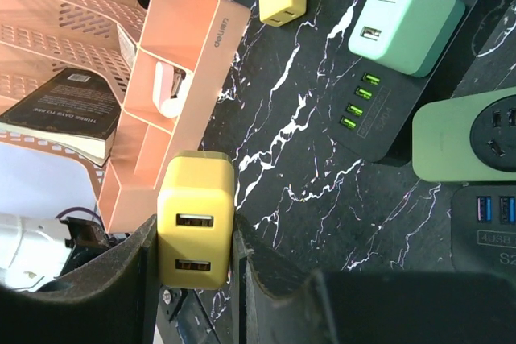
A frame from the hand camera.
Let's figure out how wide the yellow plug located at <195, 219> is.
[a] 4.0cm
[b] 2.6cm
b
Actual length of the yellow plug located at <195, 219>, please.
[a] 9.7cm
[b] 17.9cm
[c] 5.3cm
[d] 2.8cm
c
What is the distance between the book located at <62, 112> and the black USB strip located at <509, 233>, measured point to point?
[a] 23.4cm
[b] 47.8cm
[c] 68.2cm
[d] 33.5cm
b
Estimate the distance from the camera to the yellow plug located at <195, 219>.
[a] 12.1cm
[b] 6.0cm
a
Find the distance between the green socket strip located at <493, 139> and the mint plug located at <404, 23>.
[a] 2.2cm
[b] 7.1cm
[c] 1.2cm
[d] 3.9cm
b
